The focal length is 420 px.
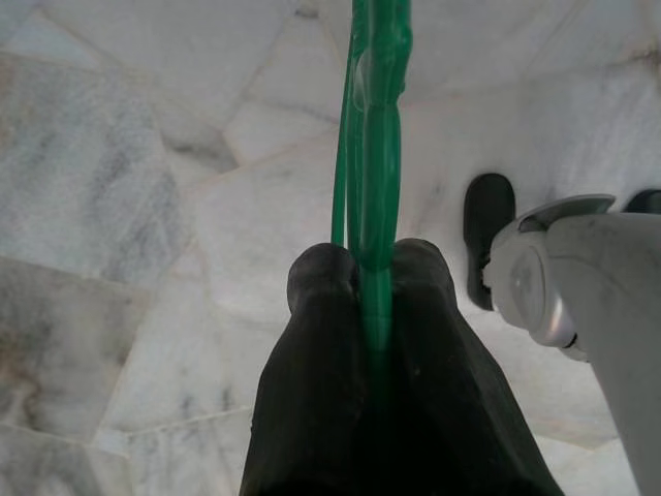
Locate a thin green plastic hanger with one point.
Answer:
(373, 124)

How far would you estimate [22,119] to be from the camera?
0.653 metres

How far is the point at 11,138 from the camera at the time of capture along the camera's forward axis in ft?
2.170

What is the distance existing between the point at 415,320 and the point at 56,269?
2.602ft

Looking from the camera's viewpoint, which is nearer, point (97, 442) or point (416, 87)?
point (416, 87)

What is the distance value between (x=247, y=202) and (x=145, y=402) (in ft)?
1.316

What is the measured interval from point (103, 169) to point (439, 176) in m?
0.524

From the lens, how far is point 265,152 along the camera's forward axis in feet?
2.045

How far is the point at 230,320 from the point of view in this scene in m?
0.678

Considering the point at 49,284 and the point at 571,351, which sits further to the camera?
the point at 49,284

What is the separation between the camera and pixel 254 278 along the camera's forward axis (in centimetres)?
66.1

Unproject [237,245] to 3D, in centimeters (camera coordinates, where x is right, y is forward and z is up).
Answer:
(-15.2, 65.7, 1.1)

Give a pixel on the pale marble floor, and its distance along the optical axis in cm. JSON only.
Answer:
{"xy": [124, 207], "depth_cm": 66.4}

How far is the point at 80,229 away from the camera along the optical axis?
67.8 centimetres

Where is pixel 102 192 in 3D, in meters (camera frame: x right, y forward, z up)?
(-0.372, 0.663, 0.097)

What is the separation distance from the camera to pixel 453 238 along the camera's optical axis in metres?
0.609

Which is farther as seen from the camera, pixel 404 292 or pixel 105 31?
pixel 105 31

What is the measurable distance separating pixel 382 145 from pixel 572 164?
2.027 ft

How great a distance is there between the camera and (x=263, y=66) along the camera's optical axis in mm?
598
